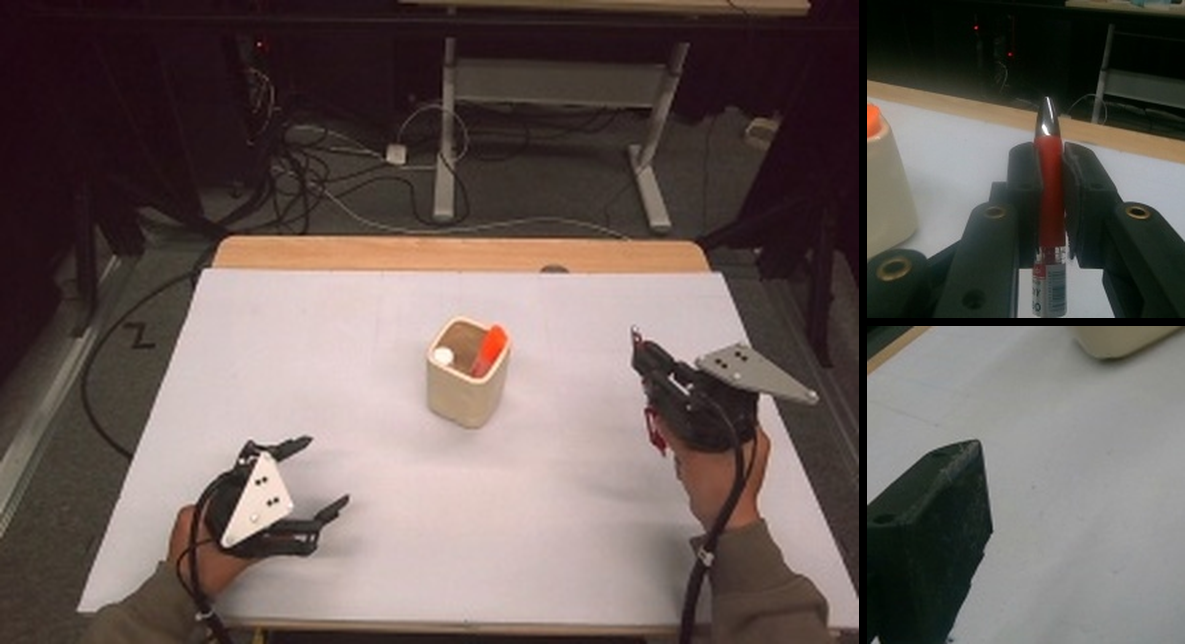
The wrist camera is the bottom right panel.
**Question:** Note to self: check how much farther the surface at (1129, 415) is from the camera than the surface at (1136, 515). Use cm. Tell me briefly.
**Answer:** The gap is 4.5cm.

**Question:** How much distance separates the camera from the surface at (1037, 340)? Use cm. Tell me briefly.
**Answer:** Maybe 31.8cm.

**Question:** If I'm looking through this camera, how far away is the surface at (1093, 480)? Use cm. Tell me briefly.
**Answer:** Looks like 19.2cm.

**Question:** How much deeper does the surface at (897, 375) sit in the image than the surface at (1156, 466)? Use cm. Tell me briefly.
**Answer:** Close to 20.3cm.

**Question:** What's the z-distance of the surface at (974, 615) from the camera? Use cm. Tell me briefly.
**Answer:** The camera is 17.2cm from the surface at (974, 615).

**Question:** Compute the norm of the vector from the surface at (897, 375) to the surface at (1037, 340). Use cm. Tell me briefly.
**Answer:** roughly 13.0cm

